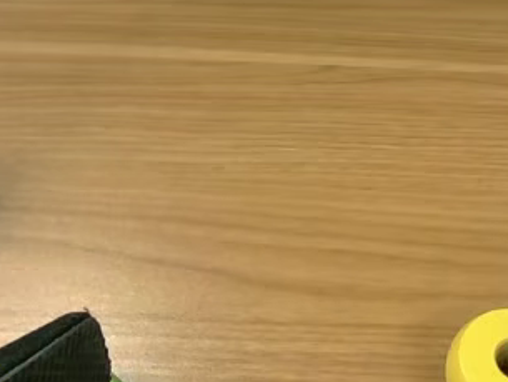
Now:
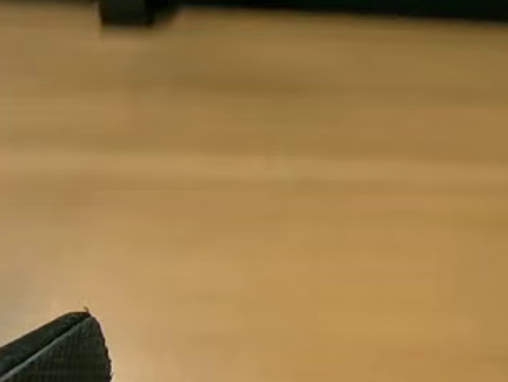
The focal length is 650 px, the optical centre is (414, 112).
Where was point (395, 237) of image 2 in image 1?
[417, 127]
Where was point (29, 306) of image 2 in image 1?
[25, 183]
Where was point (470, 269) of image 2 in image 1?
[498, 159]
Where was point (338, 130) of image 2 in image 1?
[355, 26]
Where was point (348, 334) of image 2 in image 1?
[368, 217]
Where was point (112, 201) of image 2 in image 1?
[114, 86]
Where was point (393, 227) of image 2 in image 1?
[415, 117]
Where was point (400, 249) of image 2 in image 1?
[422, 138]
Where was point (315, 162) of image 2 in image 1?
[331, 55]
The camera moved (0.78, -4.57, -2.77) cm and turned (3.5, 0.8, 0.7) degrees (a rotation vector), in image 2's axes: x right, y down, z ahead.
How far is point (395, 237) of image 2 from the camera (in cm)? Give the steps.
In image 1: (417, 127)
Lens distortion: small
Corrected for the turn = (417, 127) rotated by (-3.5, -0.8, -0.7) degrees = (408, 167)
Parallax in y = 167 - 237 = -70 px
Pixels from centre = 167 - 112 = 55 px
Depth = (focal length · move down - pixels from centre · move ahead) / parallax = (650 · (-4.57) - 55 · (-2.77)) / (-70) = (-2970.5 - (-152.35)) / (-70) = -2818.15 / (-70) = 40.3 cm
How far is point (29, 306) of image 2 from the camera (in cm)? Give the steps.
In image 1: (25, 183)
Lens distortion: too large to triangulate
Depth ≈ 33.5 cm
